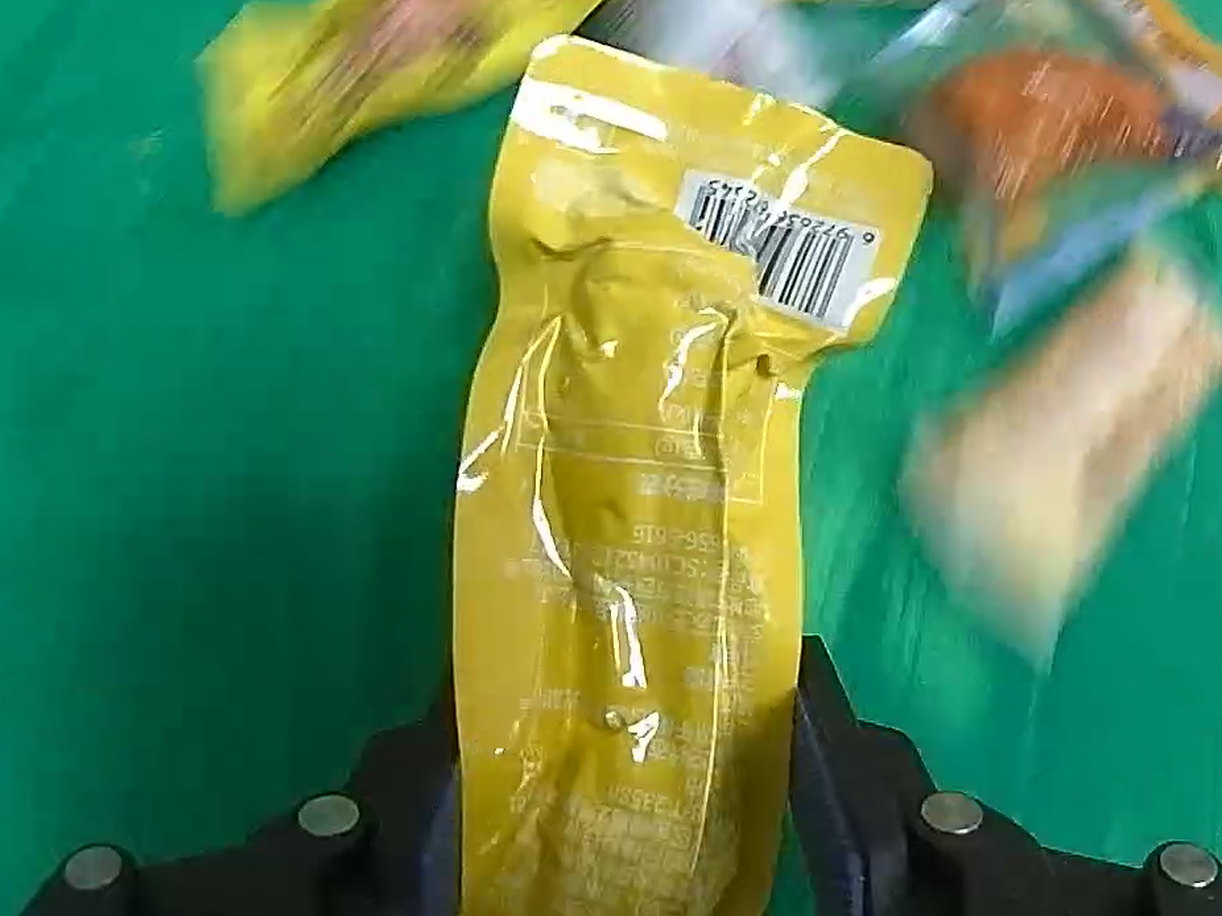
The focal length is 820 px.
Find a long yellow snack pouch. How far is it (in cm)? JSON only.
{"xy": [627, 496], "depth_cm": 10.4}
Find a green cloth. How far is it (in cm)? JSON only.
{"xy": [99, 470], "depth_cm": 13.9}
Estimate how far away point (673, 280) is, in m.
0.110
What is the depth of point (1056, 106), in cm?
17.5
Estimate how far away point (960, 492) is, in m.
0.151
